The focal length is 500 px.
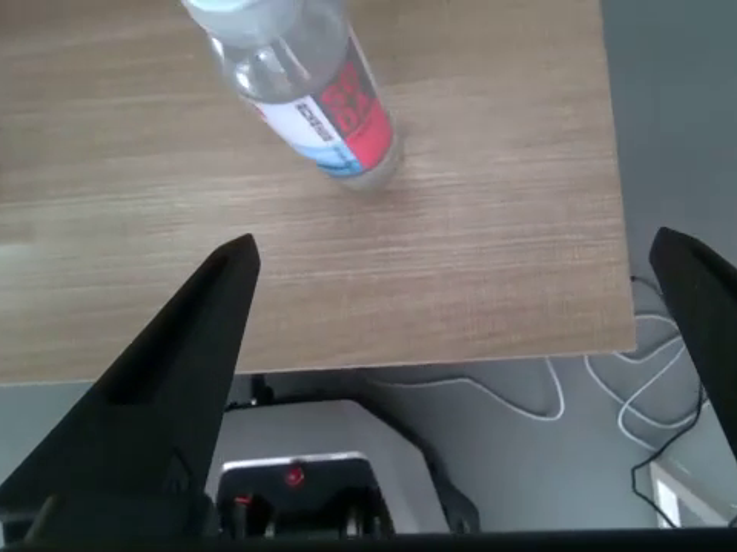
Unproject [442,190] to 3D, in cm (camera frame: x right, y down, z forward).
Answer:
(5.2, -5.9, 34.7)

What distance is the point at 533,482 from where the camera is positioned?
3.254 ft

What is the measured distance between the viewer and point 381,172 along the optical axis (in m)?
0.33

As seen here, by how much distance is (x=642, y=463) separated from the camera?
0.95m

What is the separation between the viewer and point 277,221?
369 millimetres

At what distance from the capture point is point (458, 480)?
102.2cm

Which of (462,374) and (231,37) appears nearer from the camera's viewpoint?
(231,37)

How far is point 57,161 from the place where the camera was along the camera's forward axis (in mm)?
410

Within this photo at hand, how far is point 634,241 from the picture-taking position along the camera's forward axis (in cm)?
100.7

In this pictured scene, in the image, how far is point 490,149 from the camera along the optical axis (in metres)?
0.34

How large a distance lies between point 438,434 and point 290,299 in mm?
775

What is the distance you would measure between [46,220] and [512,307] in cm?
35.5

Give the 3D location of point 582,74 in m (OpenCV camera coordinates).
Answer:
(0.149, -0.140, 0.336)

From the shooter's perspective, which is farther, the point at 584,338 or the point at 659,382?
the point at 659,382

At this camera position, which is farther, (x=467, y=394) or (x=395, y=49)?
(x=467, y=394)

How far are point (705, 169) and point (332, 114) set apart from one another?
1.06 metres

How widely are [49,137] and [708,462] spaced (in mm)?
1152

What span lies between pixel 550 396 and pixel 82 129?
91.3cm

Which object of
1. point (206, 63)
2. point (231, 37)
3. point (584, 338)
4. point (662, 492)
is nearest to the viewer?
point (231, 37)

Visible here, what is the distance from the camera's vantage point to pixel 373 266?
0.35 metres

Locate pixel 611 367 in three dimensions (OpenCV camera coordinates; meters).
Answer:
(0.497, 0.187, 0.987)

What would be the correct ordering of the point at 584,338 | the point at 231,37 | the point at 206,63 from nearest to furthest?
the point at 231,37 < the point at 584,338 < the point at 206,63

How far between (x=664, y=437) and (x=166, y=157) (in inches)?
39.79
